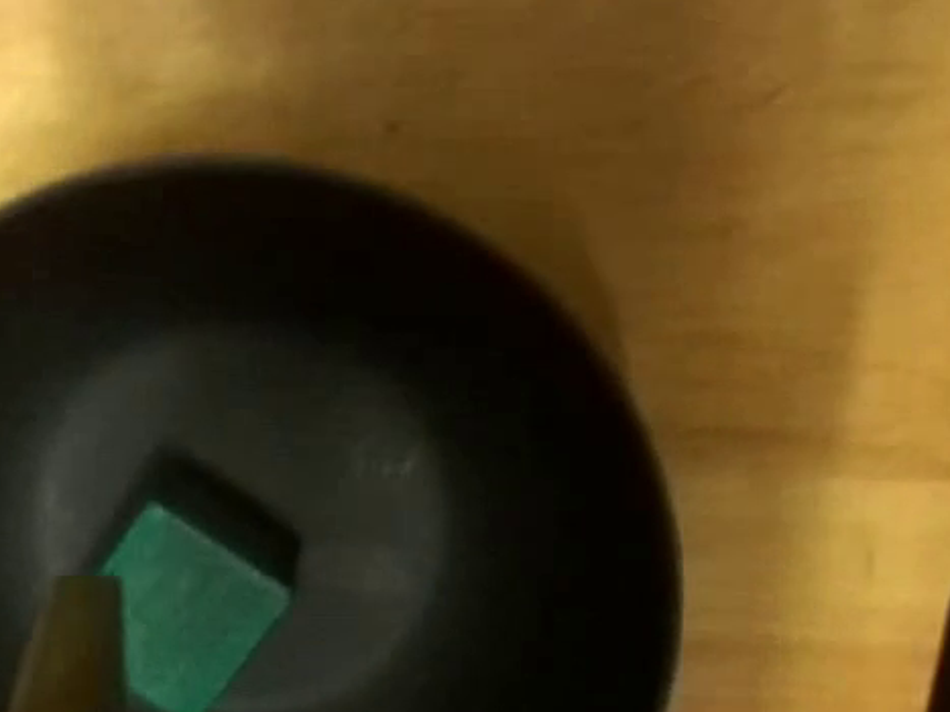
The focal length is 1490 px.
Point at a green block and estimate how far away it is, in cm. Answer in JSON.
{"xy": [202, 597], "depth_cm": 31.7}
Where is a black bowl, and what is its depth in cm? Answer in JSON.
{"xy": [210, 348], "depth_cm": 32.2}
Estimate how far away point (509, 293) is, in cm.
27.3
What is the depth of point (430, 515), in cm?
32.9
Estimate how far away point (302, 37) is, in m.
0.306
